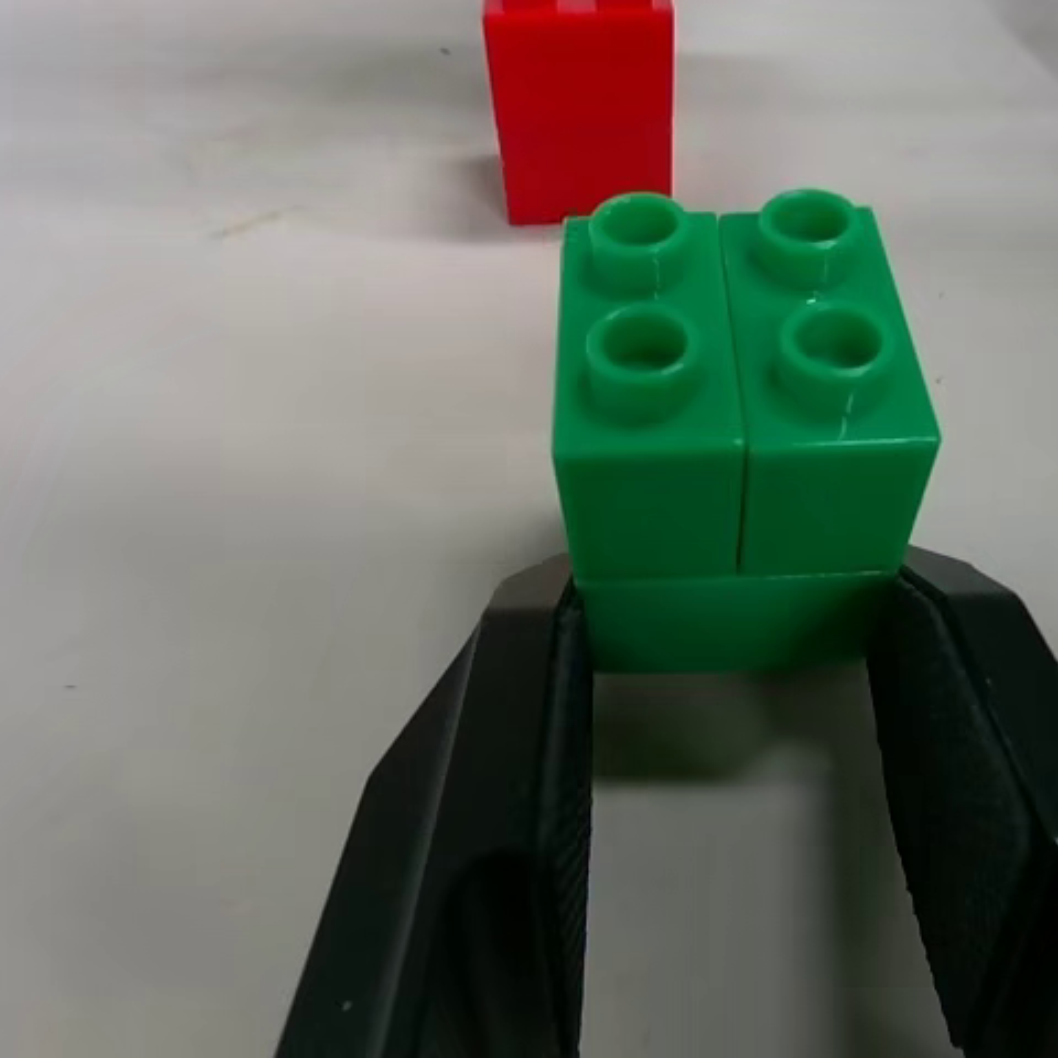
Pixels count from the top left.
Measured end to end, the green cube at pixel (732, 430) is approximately 4.9 cm.
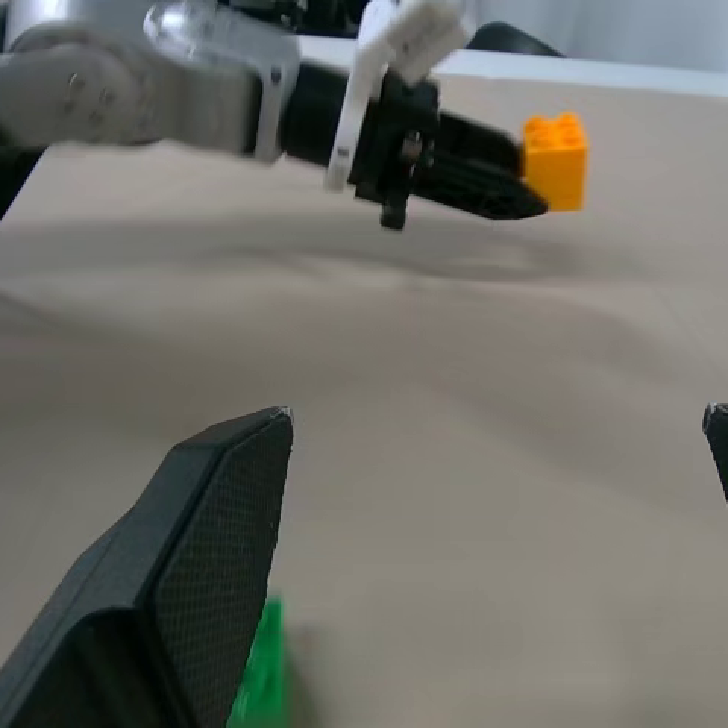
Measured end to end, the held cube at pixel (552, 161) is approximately 5.4 cm.
